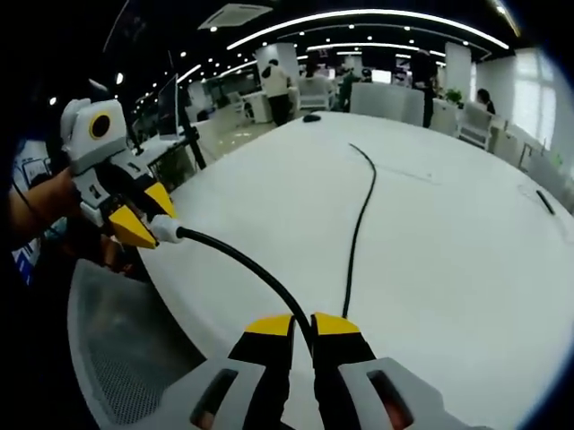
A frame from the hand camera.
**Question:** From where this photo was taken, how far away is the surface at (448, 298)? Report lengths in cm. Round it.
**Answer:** Approx. 20 cm

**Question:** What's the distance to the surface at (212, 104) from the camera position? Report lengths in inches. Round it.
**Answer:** Approx. 178 in

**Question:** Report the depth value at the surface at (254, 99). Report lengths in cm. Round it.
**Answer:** Approx. 341 cm

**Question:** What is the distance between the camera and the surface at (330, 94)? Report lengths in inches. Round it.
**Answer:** Approx. 97 in

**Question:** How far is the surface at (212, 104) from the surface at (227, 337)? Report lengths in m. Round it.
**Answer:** Approx. 6.19 m

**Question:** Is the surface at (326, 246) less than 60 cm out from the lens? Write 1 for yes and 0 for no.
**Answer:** 1

